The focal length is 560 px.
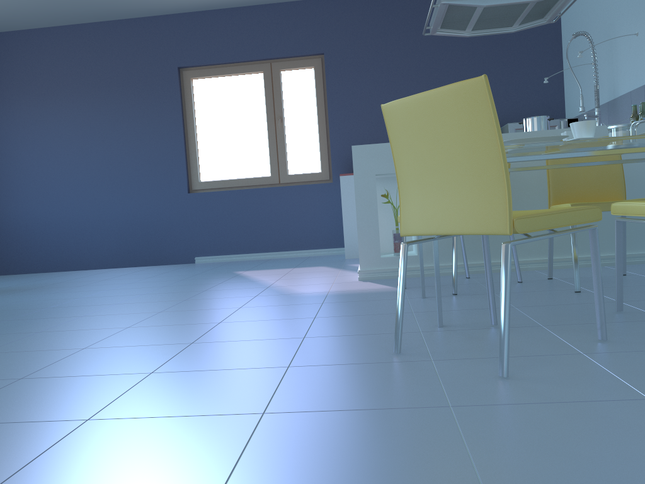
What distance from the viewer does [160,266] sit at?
5631 mm

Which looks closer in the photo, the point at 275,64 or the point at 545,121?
the point at 545,121

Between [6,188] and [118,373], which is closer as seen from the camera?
[118,373]

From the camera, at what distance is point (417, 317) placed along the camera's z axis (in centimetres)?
208

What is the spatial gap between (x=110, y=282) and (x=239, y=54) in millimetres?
2625

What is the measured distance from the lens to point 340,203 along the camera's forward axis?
5.52 metres

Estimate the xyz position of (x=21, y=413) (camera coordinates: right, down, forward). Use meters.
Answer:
(-0.69, 0.40, 1.29)

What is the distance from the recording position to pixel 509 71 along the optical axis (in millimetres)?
5306

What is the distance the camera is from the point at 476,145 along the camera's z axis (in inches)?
52.2

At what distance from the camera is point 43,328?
244 centimetres

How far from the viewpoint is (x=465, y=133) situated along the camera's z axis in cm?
134

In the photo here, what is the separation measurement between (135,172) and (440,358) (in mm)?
4850

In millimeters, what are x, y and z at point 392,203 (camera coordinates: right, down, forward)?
(419, -229, 3361)

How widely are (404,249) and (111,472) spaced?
0.94 meters

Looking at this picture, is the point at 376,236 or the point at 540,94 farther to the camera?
the point at 540,94

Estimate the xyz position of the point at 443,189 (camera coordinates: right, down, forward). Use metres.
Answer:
(0.31, -0.13, 1.43)

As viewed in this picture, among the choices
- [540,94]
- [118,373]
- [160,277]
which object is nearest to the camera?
[118,373]

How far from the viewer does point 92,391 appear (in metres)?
1.43

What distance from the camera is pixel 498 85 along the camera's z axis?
210 inches

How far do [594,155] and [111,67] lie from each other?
5096 millimetres

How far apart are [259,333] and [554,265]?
6.55ft

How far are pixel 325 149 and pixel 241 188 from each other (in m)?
0.94

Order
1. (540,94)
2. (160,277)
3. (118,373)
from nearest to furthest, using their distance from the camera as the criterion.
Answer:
(118,373)
(160,277)
(540,94)
